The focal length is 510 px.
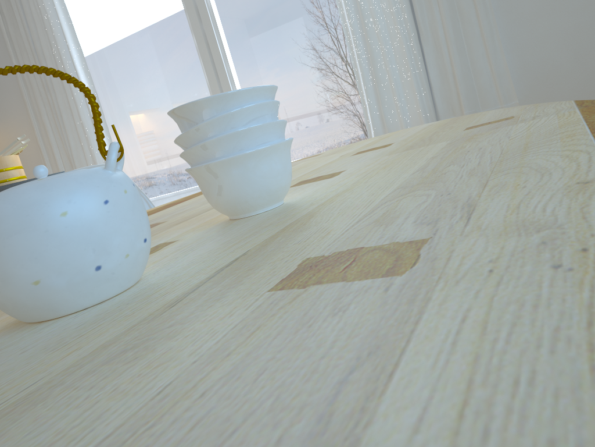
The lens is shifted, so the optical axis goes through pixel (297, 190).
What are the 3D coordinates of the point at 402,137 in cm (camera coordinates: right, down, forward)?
(26, -13, 127)

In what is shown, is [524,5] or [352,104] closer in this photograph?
[524,5]

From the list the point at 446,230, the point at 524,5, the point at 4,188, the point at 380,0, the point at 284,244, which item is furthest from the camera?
the point at 380,0

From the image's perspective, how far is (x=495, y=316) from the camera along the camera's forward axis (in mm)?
198

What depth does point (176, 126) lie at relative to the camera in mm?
3611

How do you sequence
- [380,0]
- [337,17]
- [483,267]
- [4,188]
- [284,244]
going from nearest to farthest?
[483,267] < [284,244] < [4,188] < [380,0] < [337,17]

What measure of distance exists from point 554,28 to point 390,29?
76 centimetres

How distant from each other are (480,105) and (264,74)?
4.39 feet

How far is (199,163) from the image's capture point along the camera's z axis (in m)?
0.65

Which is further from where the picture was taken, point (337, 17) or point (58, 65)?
point (58, 65)

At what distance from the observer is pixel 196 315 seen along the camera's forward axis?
0.31 metres

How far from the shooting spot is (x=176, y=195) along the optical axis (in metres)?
3.73

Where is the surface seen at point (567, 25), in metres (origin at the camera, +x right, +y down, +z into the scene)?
(1.26, -0.77, 2.39)

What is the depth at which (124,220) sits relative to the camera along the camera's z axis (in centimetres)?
42

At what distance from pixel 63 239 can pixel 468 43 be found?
2481 mm

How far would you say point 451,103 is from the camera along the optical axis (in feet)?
8.54

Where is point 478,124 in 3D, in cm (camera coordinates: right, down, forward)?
(36, -13, 103)

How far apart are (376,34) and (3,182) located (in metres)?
1.96

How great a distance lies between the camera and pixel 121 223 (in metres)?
0.42

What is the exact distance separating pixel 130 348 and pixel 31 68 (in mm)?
276

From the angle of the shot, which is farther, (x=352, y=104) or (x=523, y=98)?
(x=352, y=104)

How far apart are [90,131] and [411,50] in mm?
2387

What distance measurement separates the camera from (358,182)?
0.69 meters
